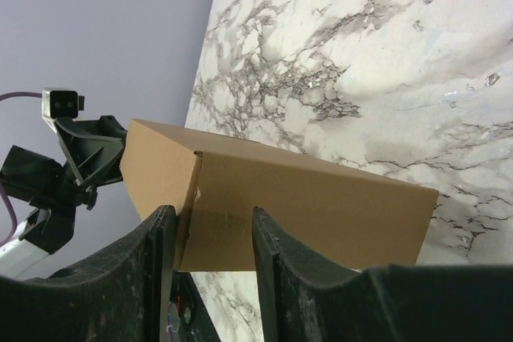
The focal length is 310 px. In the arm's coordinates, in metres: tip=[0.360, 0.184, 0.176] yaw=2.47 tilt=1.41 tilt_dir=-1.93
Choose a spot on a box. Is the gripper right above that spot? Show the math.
Box: at (355, 213)
Where the gripper would land: (229, 213)
Offset right in the picture ≈ 0.005 m
Offset up in the picture ≈ 0.007 m
Picture right, in the arm's axes = (cos(yaw), sin(yaw)) = (cos(2.47), sin(2.47)) = (-0.783, 0.622)
Picture up, in the arm's axes = (-sin(yaw), cos(yaw)) = (-0.622, -0.783)
Move = offset right * picture right + offset up * picture up = 0.005 * (-0.783, 0.622) + 0.007 * (-0.622, -0.783) = (-0.008, -0.002) m
Goal = tip + move = (0.360, 0.184) + (-0.008, -0.002) = (0.352, 0.182) m
Distance to move = sqrt((-0.008)^2 + (-0.002)^2) = 0.008 m
Lined up (within 0.02 m)? 0.008 < 0.02, so yes
